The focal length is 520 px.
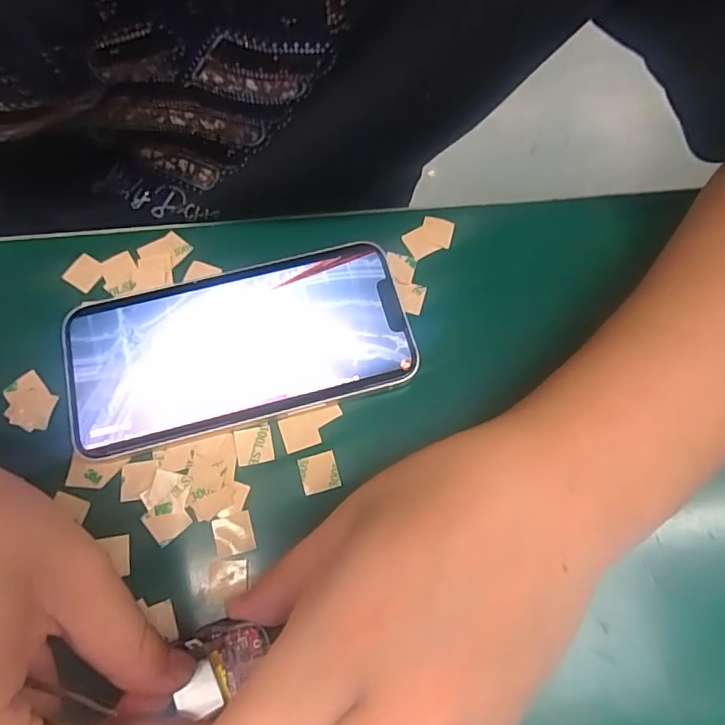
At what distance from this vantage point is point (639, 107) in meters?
1.14

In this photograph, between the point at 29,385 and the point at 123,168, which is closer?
the point at 29,385

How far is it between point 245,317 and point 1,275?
0.12 metres

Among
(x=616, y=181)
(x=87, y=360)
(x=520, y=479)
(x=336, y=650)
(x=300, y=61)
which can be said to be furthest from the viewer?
(x=616, y=181)

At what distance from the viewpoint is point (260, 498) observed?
0.21m

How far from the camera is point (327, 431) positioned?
0.723 feet

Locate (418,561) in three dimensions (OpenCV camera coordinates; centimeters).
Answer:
(1.5, 5.2, 13.5)

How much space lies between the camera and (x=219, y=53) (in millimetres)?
195

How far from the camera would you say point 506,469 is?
157 mm

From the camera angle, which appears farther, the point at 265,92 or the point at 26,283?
the point at 26,283

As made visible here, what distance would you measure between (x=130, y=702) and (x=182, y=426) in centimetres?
9.5

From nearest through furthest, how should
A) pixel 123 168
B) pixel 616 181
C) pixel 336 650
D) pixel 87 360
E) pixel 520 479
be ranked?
pixel 336 650 → pixel 520 479 → pixel 87 360 → pixel 123 168 → pixel 616 181

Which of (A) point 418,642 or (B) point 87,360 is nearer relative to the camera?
(A) point 418,642

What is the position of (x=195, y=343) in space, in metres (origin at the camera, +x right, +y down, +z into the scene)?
(-0.073, -0.008, 0.225)

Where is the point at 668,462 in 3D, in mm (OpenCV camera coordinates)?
(97, 31, 164)

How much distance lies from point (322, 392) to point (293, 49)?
0.13 metres

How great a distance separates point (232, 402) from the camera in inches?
8.52

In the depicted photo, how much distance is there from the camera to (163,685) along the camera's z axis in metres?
0.17

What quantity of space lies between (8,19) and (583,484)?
0.746 feet

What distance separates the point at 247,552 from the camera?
0.20 m

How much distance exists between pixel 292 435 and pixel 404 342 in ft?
0.20

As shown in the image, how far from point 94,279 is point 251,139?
3.84 inches

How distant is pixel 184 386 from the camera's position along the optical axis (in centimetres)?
21.9
